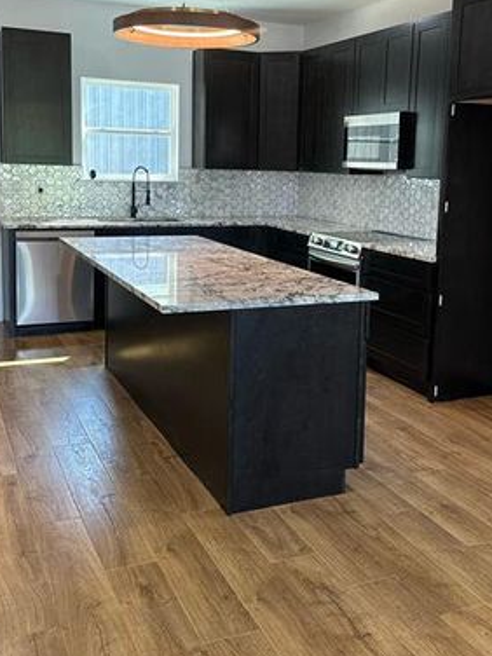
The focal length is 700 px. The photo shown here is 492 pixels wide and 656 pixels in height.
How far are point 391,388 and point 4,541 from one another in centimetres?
273

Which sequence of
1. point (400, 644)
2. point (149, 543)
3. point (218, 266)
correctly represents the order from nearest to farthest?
point (400, 644), point (149, 543), point (218, 266)

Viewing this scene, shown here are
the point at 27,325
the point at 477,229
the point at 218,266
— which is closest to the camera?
the point at 218,266

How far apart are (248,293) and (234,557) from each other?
1.00 m

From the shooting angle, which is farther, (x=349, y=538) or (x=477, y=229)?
(x=477, y=229)

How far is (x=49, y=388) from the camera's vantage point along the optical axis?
4534mm

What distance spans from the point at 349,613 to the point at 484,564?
0.63 m

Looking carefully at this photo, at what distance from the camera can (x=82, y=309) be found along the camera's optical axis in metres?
5.90

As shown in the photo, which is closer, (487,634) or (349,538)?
(487,634)

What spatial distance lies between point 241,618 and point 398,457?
4.96ft

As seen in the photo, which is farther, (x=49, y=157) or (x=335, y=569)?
(x=49, y=157)

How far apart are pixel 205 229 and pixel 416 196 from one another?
6.19 feet

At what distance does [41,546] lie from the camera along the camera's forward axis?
9.14 ft

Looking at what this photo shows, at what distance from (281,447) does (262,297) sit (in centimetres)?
69

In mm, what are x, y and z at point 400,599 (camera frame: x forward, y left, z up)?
(2530, -533, -927)

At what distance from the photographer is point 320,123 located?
5955 millimetres

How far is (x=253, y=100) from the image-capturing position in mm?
6257

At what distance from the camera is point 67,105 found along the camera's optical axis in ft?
18.8

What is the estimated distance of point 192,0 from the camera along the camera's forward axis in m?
5.61

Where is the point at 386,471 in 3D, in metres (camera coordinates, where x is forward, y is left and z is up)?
(3.50, -0.68, -0.69)

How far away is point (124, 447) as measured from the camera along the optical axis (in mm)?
3681

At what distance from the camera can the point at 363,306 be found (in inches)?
121

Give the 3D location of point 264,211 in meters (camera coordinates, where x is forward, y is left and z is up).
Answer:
(6.99, -0.18, 1.17)
